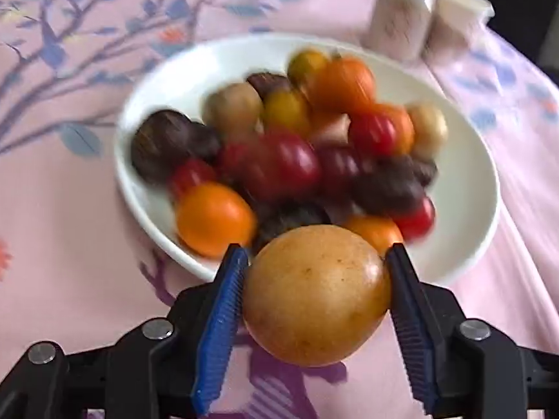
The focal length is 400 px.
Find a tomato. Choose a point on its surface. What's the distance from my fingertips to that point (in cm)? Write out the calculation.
Where the fingertips would meet: pixel (313, 261), depth: about 13.1 cm
Tomato: pixel (193, 173), depth: about 21.0 cm
Ahead = object depth - fingertip depth = 21.0 - 13.1 = 7.9 cm
Right of the fingertips: about -6.6 cm
Down from the fingertips: about -2.6 cm
Distance = sqrt(ahead^2 + right^2 + down^2) = sqrt(7.9^2 + (-6.6)^2 + (-2.6)^2) = 10.6 cm
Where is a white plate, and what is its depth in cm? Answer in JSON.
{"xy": [465, 190], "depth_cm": 26.4}
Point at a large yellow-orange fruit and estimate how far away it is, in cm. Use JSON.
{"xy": [318, 292], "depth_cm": 9.9}
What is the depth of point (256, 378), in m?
0.17
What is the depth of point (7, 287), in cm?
16.2
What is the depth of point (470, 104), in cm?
38.2
